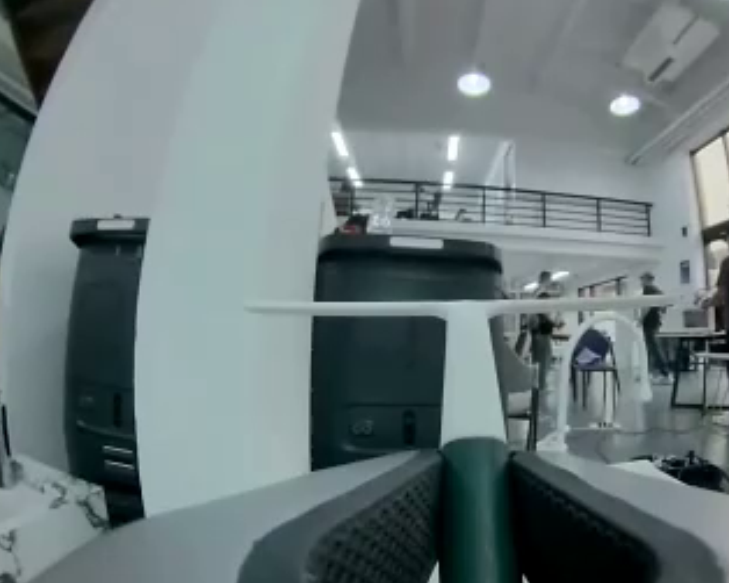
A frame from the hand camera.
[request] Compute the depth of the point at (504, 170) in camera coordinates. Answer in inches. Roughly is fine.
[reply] Approximately 231 inches
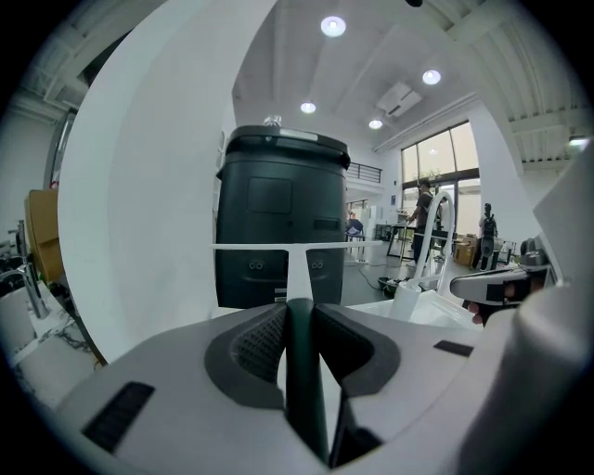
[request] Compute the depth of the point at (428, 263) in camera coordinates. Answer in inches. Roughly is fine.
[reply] Approximately 81 inches
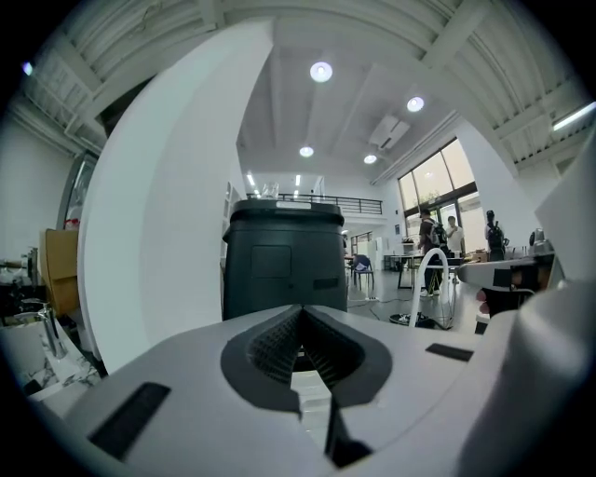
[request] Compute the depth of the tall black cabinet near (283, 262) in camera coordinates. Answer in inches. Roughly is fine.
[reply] Approximately 21 inches
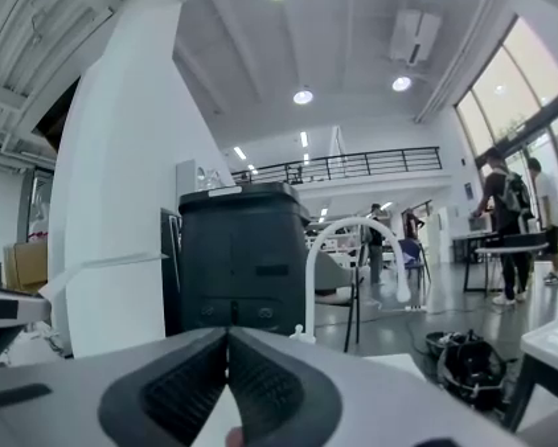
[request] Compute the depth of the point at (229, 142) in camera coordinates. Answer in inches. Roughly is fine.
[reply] Approximately 240 inches
